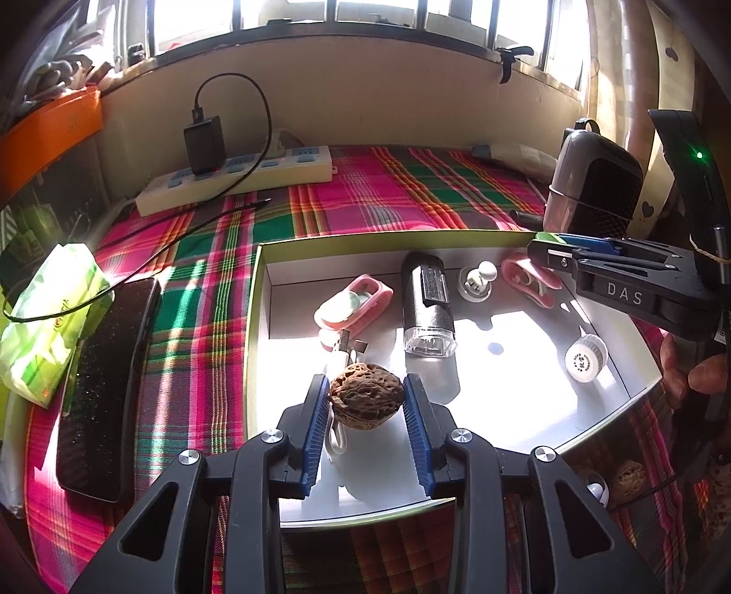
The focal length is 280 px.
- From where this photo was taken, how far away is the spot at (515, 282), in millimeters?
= 188
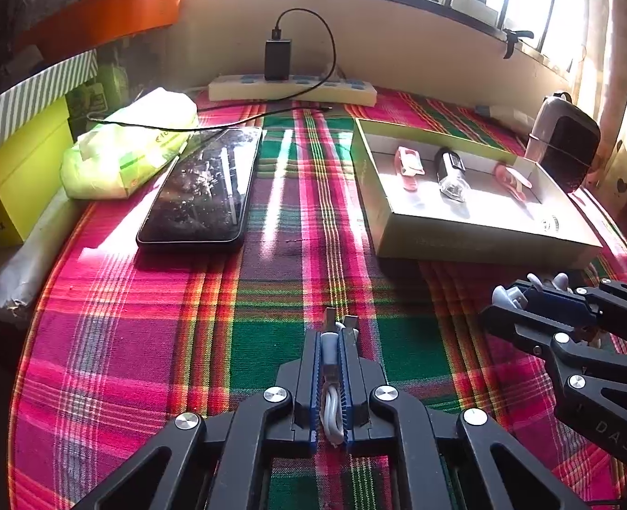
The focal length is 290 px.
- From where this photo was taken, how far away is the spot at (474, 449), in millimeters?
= 50
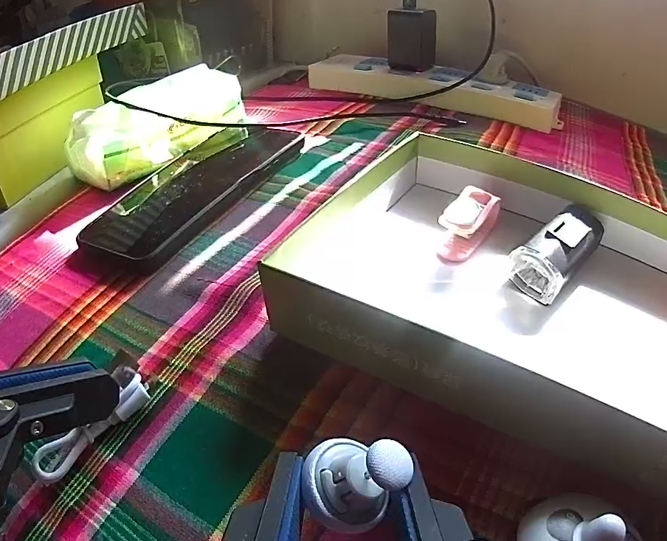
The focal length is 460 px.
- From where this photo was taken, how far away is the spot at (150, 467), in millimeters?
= 141
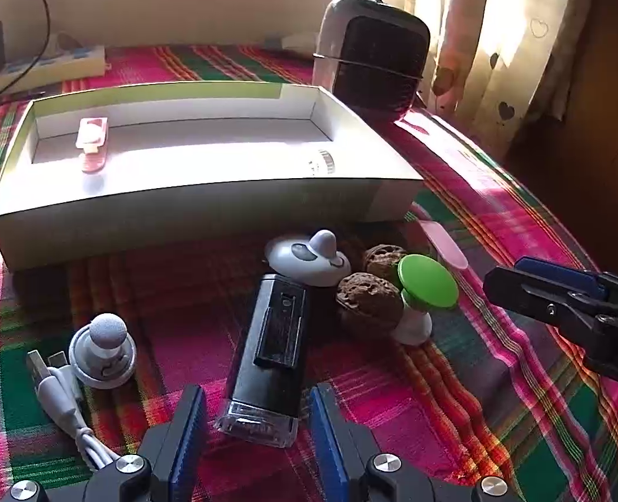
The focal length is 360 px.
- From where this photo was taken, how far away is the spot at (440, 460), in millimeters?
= 128
